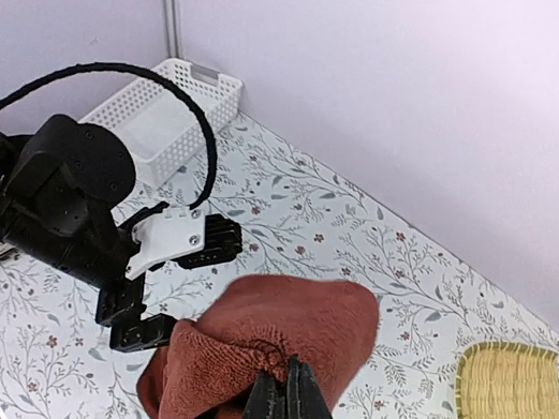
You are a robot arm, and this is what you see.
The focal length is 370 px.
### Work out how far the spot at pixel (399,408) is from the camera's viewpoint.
about 43 centimeters

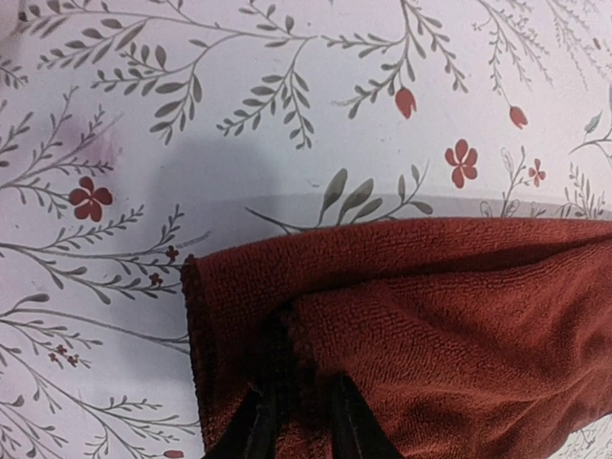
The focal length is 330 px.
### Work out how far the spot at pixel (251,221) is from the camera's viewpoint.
about 10 centimeters

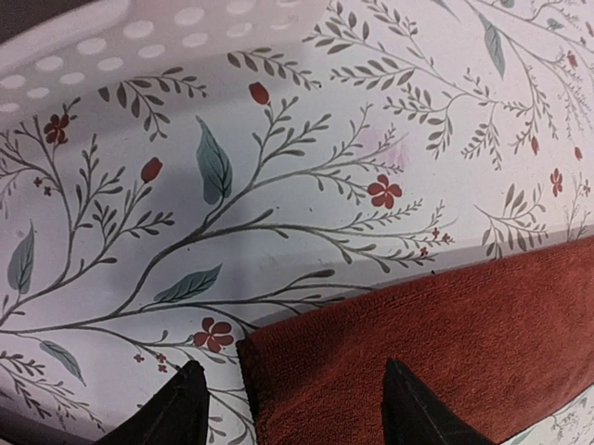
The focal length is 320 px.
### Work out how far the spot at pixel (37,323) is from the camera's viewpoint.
about 10 centimeters

